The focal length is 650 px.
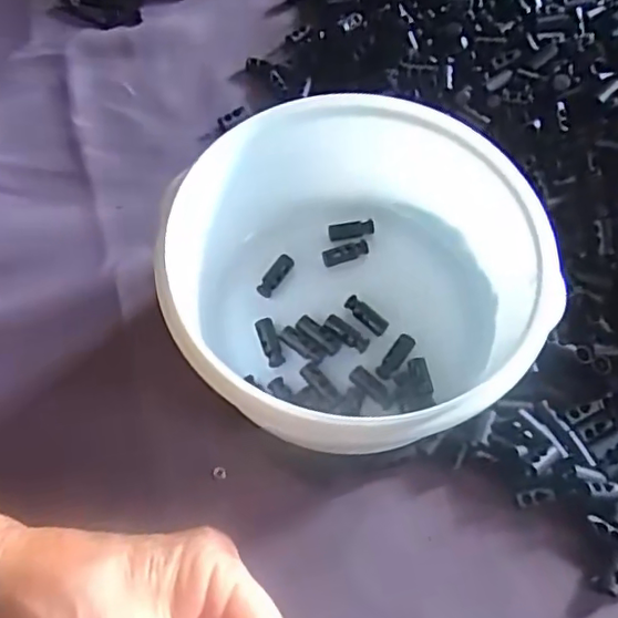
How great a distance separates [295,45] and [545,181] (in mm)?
185

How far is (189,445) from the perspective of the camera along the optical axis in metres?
0.304

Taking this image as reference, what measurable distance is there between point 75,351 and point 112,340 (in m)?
0.019

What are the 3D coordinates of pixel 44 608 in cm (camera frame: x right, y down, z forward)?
(-8.3, 9.4, 20.4)

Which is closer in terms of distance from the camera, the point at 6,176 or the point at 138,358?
the point at 138,358

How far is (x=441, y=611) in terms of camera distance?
0.896 ft

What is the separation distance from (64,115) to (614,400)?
347mm

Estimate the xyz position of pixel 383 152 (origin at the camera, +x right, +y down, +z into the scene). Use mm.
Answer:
(38, -79, 326)

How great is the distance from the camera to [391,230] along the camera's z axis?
0.354m

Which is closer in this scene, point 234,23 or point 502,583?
point 502,583

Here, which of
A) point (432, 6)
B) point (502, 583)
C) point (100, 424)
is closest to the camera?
point (502, 583)

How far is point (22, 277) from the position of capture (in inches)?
13.34

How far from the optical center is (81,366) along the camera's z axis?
32.1 cm

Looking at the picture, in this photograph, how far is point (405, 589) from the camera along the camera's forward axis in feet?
0.912

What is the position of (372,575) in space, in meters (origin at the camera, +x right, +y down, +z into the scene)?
(0.028, 0.116, 0.281)

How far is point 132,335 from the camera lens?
0.324 meters

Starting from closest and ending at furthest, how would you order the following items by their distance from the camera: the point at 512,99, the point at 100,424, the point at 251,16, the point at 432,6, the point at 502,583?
the point at 502,583, the point at 100,424, the point at 512,99, the point at 432,6, the point at 251,16

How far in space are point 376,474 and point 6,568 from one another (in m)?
0.158

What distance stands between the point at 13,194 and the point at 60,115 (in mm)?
63

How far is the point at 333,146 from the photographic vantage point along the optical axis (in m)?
0.327

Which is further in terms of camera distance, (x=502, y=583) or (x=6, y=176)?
(x=6, y=176)

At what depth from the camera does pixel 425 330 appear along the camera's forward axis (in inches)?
12.87

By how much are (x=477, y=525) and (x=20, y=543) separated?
0.617 ft
